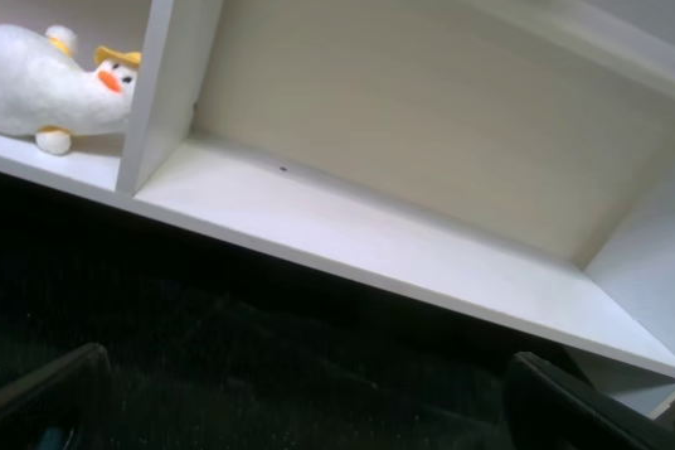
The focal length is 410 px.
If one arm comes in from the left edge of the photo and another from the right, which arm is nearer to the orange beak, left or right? Left
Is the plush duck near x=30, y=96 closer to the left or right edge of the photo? Left
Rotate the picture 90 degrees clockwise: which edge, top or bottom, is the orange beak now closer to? Top
